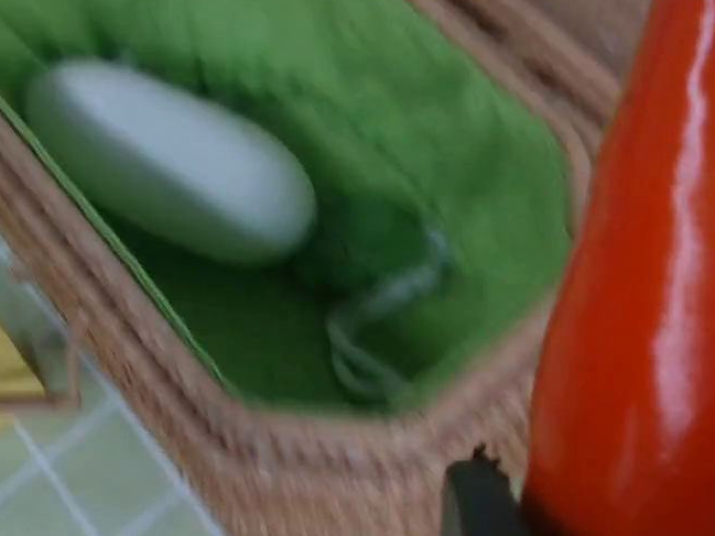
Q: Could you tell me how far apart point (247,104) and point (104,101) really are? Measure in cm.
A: The real-world distance between point (247,104) and point (104,101) is approximately 7.1 centimetres.
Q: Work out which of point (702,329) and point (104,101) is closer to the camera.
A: In the depth comparison of point (702,329) and point (104,101), the closer one is point (702,329).
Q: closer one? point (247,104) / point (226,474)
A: Between point (226,474) and point (247,104), the nearer to the camera turns out to be point (226,474).
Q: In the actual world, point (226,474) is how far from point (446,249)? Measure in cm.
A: From point (226,474) to point (446,249) it is 16.6 centimetres.
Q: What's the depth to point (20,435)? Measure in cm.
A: Point (20,435) appears at a camera distance of 43.1 centimetres.
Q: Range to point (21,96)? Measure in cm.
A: Point (21,96) appears at a camera distance of 40.4 centimetres.
